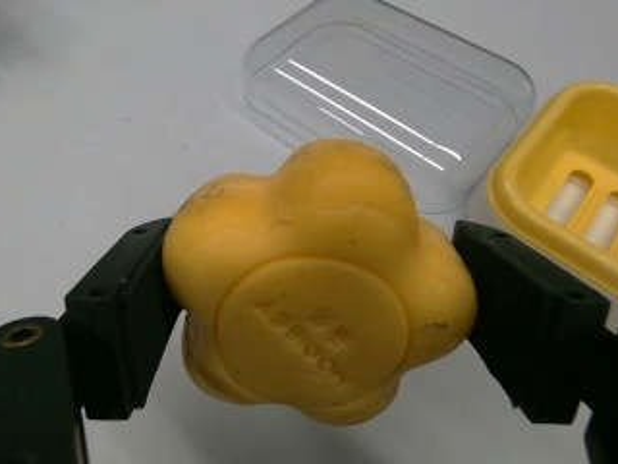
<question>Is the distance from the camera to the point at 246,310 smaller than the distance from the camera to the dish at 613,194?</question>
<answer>yes</answer>
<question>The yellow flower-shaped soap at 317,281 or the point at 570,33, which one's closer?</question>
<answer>The yellow flower-shaped soap at 317,281 sits closer.</answer>
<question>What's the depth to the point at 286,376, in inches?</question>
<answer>Somewhere near 3.0 inches.</answer>
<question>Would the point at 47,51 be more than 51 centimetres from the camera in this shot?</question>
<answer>no</answer>
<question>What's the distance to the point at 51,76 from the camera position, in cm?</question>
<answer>Its depth is about 22.1 centimetres.</answer>
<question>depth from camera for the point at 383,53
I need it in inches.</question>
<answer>Roughly 9.7 inches.</answer>
